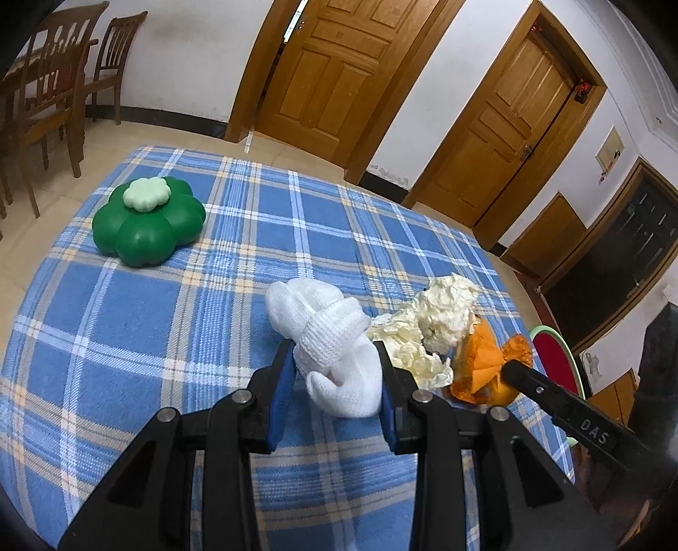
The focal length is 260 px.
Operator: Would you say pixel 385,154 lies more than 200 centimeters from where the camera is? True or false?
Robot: False
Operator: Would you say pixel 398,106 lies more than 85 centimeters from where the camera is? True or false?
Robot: True
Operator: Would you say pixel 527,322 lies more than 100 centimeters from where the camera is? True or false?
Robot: True
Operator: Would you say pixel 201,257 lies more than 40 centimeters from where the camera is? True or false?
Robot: False
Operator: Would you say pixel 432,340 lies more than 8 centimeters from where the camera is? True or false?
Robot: True
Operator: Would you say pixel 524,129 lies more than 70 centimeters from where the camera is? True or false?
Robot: True
